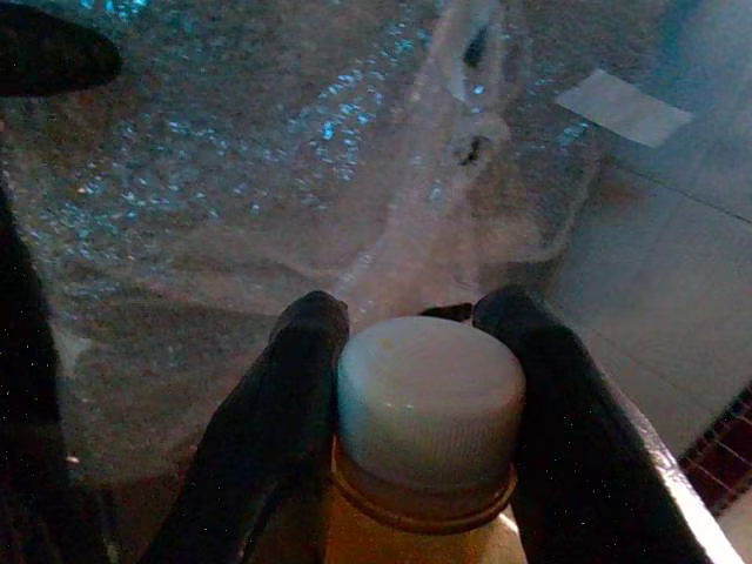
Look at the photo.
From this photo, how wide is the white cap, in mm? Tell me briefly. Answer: The width of the white cap is 25 mm.
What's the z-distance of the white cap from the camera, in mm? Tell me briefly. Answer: Relative to the camera, the white cap sits at a depth of 64 mm.
